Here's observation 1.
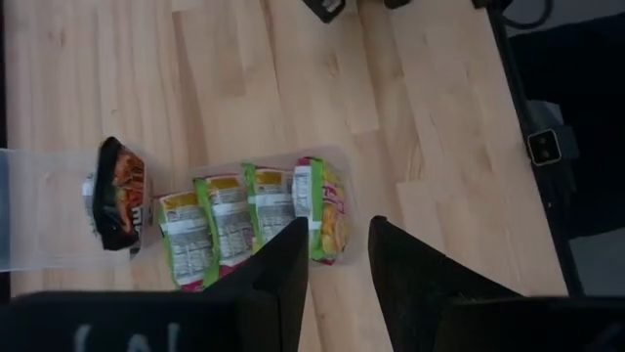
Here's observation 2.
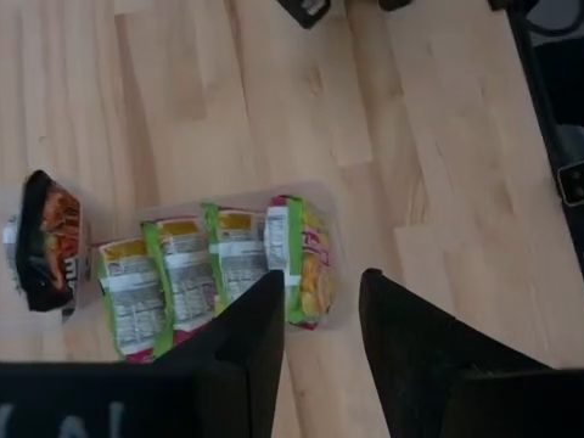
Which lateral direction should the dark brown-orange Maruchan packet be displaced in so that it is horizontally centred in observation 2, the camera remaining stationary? Right.
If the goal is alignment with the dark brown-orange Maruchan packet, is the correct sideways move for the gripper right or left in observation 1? Left.
